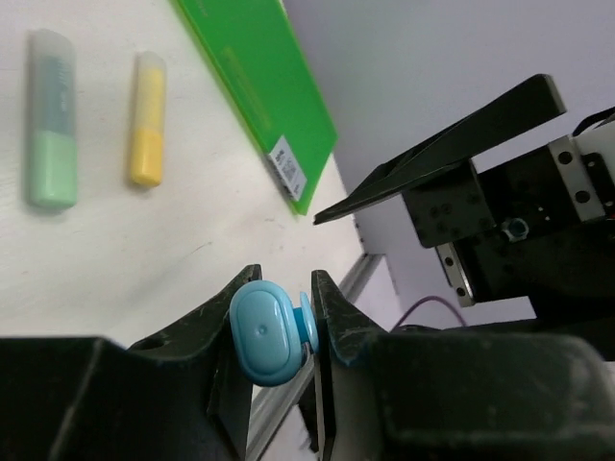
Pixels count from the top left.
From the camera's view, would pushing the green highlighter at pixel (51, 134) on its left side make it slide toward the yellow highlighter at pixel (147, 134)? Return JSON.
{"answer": "yes"}
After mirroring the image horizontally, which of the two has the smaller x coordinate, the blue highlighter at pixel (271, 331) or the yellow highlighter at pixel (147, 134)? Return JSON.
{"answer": "the blue highlighter"}
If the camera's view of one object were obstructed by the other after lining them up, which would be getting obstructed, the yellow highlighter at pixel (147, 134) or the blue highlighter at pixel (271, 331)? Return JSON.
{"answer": "the yellow highlighter"}
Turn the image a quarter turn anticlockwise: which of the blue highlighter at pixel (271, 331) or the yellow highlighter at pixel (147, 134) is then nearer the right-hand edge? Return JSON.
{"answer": "the blue highlighter"}
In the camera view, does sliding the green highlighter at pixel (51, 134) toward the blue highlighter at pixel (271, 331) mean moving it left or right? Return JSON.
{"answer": "right"}
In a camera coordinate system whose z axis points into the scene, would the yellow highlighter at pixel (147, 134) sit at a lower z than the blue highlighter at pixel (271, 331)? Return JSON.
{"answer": "no"}
